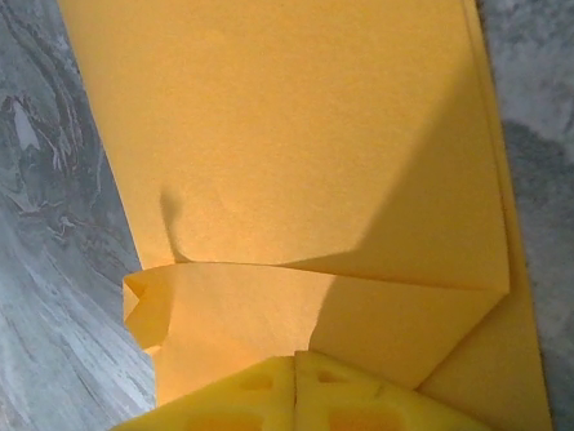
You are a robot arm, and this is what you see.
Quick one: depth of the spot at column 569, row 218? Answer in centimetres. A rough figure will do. Relative to the camera, the spot at column 569, row 218 sits at a depth of 5 cm.
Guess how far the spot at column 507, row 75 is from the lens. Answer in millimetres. In this image, the depth of the spot at column 507, row 75 is roughly 52 mm.
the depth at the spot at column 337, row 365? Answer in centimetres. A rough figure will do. The depth of the spot at column 337, row 365 is 9 cm.
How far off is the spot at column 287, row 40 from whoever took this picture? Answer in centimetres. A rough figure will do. The camera is separated from the spot at column 287, row 40 by 7 cm.
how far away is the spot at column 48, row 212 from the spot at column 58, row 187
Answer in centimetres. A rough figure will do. The real-world distance between the spot at column 58, row 187 and the spot at column 48, row 212 is approximately 2 cm.
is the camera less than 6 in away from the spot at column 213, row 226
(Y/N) Y
